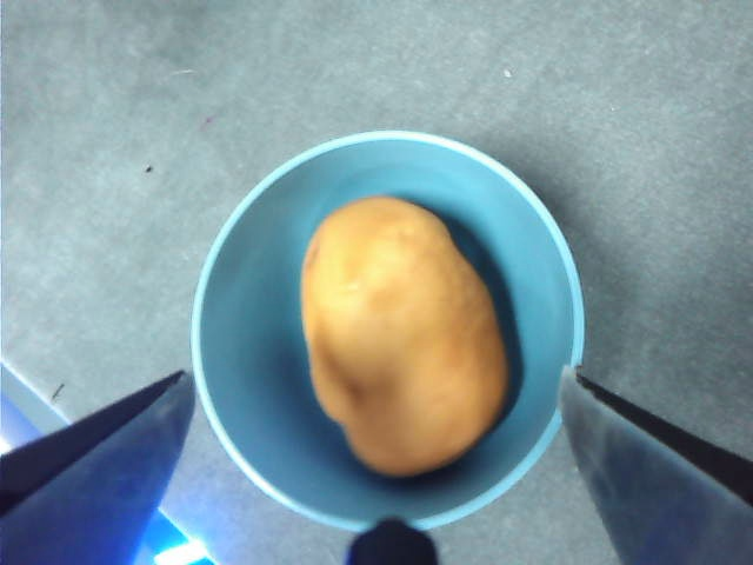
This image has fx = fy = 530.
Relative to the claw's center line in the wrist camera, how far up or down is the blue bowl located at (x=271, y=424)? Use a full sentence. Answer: To bring the jaws onto the blue bowl vertically in the wrist view, the gripper should travel 36 mm down.
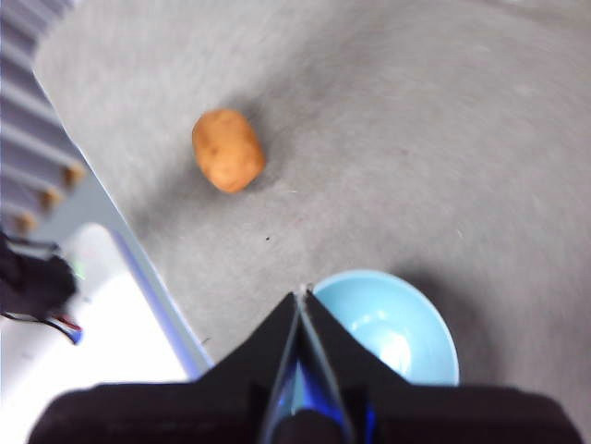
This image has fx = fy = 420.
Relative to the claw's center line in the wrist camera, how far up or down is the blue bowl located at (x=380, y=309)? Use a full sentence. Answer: To bring the jaws onto the blue bowl vertically in the wrist view, the gripper should travel 101 mm down.
